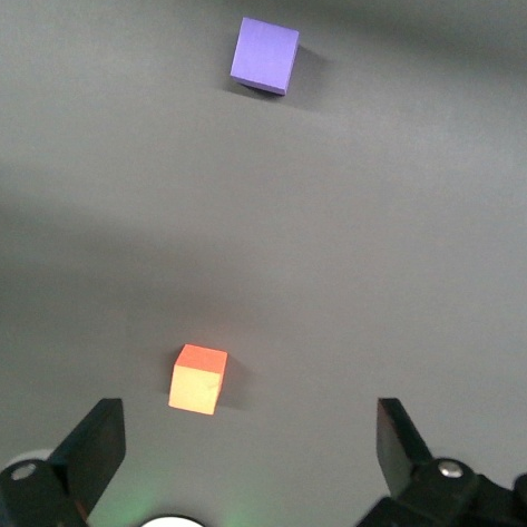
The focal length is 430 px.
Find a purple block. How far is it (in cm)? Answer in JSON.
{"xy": [265, 50], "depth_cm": 45.7}
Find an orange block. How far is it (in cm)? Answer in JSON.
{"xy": [198, 370], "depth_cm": 55.6}
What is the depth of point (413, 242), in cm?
55.8
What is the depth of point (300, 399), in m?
0.62
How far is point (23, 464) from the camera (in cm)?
10.8
